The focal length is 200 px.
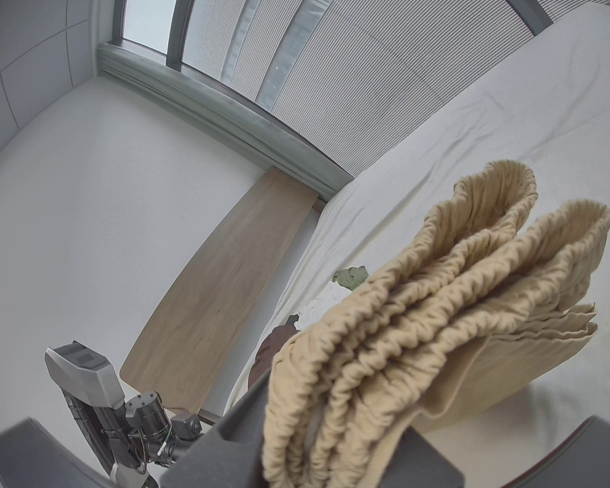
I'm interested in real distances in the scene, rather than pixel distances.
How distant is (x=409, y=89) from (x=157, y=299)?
5.193ft

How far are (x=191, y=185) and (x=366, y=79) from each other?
1.13 meters

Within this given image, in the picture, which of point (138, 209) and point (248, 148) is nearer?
point (138, 209)

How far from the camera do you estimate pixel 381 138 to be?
1060 mm

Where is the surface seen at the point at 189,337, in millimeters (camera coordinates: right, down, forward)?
(-525, 412, 795)

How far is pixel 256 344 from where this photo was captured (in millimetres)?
907

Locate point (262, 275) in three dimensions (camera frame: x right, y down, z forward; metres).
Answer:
(-0.221, 0.163, 1.050)

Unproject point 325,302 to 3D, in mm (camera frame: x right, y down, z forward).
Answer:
(51, 144, 498)

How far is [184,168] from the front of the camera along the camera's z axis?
1143 mm

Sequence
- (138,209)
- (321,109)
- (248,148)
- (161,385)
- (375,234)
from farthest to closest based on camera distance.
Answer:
(248,148), (321,109), (138,209), (161,385), (375,234)

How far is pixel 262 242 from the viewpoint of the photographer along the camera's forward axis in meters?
1.13

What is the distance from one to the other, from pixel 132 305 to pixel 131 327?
10.2cm

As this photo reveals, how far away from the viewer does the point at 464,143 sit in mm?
425

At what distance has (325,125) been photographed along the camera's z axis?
1165 millimetres

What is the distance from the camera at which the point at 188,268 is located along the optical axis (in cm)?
92.0

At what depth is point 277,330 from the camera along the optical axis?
61.3cm

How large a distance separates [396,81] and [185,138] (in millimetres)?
1326

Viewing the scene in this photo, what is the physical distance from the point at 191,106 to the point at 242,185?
67.9cm

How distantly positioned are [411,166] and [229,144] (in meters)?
1.22

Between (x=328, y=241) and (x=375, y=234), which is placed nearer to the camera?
(x=375, y=234)

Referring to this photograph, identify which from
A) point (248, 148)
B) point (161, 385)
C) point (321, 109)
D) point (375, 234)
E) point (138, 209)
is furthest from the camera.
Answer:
point (248, 148)

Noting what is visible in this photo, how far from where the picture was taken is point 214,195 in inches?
45.96

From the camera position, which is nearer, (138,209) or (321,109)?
(138,209)
